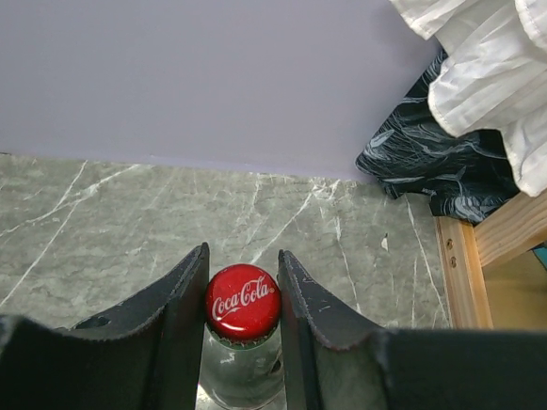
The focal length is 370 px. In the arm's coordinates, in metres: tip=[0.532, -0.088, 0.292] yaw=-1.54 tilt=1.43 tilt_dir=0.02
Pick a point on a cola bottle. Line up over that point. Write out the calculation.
Cola bottle: at (241, 379)
Going straight down, the gripper lands at: (231, 364)
Error right in the image ≈ 0.002 m
Error up in the image ≈ -0.043 m
Image right, in the arm's axes = (cos(yaw), sin(yaw)) = (cos(-1.54), sin(-1.54)) = (0.031, -1.000)
Image up, in the arm's axes = (-sin(yaw), cos(yaw)) = (1.000, 0.031)
Move = error right × image right + error up × image up = 0.002 × (0.031, -1.000) + (-0.043) × (1.000, 0.031) = (-0.043, -0.003) m
Goal = tip + move = (0.532, -0.088) + (-0.043, -0.003) = (0.489, -0.091) m
Length of the move = √((-0.043)² + (-0.003)²) = 0.043 m
Already lined up (within 0.02 m)? 0.043 ≥ 0.02, so no
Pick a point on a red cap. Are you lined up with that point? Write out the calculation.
Red cap: at (244, 294)
Going straight down, the gripper lands at: (231, 364)
Error right in the image ≈ -0.001 m
Error up in the image ≈ -0.022 m (measured parallel to the ground, though from here the point appears above the landing spot)
Image right, in the arm's axes = (cos(yaw), sin(yaw)) = (cos(-1.54), sin(-1.54)) = (0.031, -1.000)
Image up, in the arm's axes = (-sin(yaw), cos(yaw)) = (1.000, 0.031)
Move = error right × image right + error up × image up = -0.001 × (0.031, -1.000) + (-0.022) × (1.000, 0.031) = (-0.022, 0.000) m
Goal = tip + move = (0.532, -0.088) + (-0.022, 0.000) = (0.510, -0.088) m
Length of the move = √((-0.022)² + 0.000²) = 0.022 m
Lined up (within 0.02 m)? 0.022 ≥ 0.02, so no
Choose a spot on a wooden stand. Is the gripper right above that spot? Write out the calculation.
Wooden stand: at (499, 286)
Going straight down, the gripper lands at: (231, 364)
Error right in the image ≈ 0.310 m
Error up in the image ≈ 0.090 m
Image right, in the arm's axes = (cos(yaw), sin(yaw)) = (cos(-1.54), sin(-1.54)) = (0.031, -1.000)
Image up, in the arm's axes = (-sin(yaw), cos(yaw)) = (1.000, 0.031)
Move = error right × image right + error up × image up = 0.310 × (0.031, -1.000) + 0.090 × (1.000, 0.031) = (0.100, -0.307) m
Goal = tip + move = (0.532, -0.088) + (0.100, -0.307) = (0.632, -0.395) m
Length of the move = √(0.100² + (-0.307)²) = 0.323 m
Lined up (within 0.02 m)? 0.323 ≥ 0.02, so no
